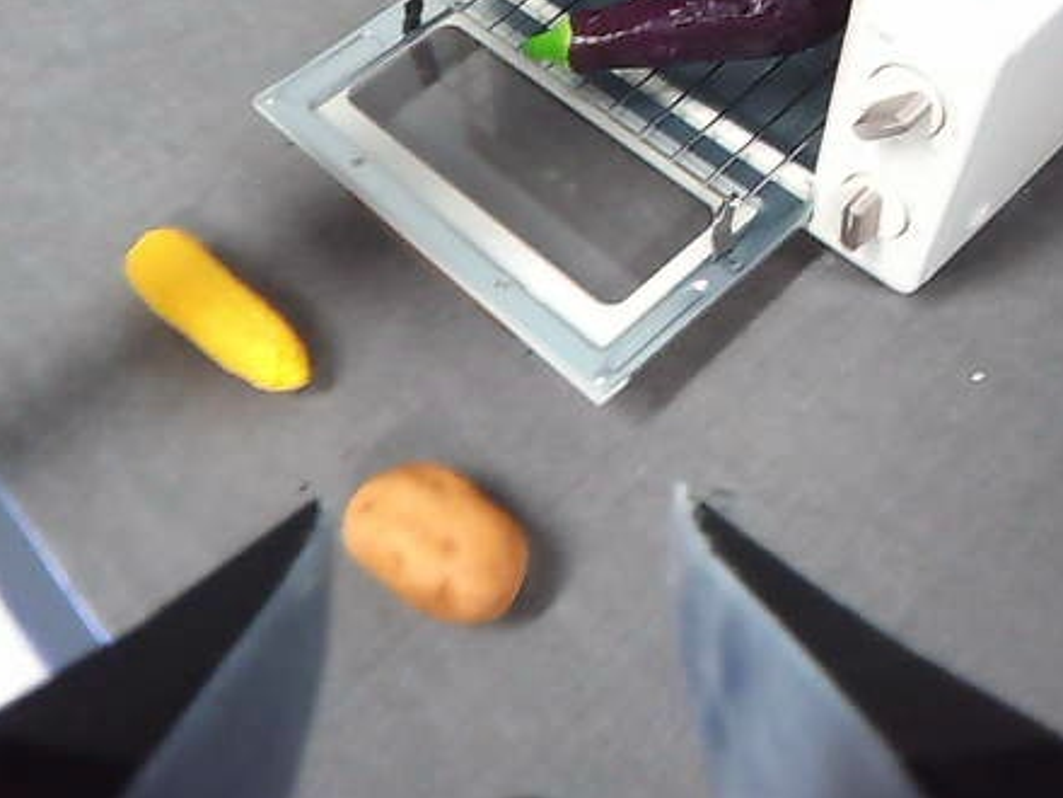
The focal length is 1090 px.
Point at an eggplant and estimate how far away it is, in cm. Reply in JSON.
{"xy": [769, 10], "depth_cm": 54.2}
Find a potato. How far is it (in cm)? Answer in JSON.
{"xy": [426, 530], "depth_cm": 48.9}
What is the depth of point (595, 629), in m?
0.513
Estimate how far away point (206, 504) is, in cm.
56.1
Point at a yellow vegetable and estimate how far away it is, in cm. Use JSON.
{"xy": [189, 288], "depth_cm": 58.9}
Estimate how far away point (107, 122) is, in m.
0.698
